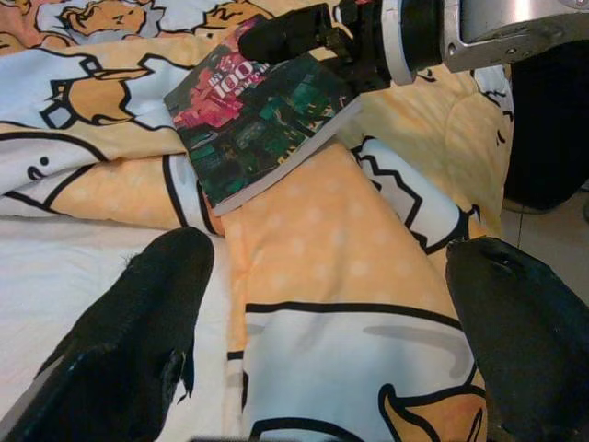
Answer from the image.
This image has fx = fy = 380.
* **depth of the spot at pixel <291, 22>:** 24.5 centimeters.
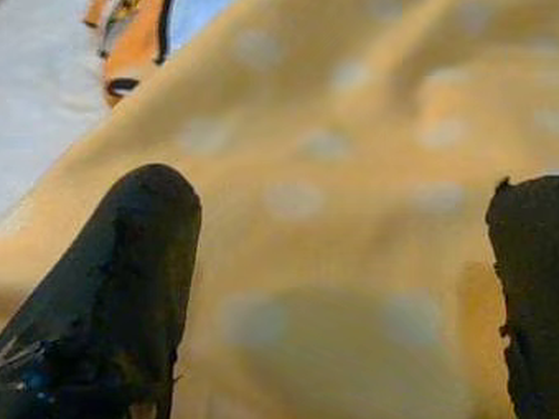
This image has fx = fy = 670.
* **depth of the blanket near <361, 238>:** 13.5 centimeters.
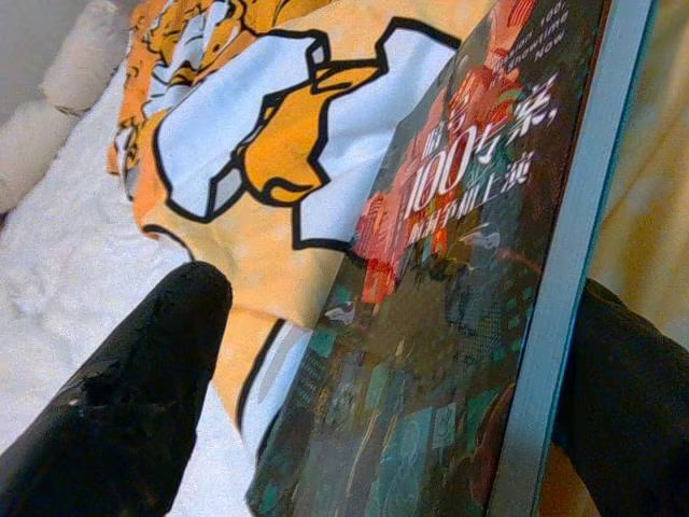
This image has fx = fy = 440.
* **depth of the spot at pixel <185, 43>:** 57.8 centimeters.
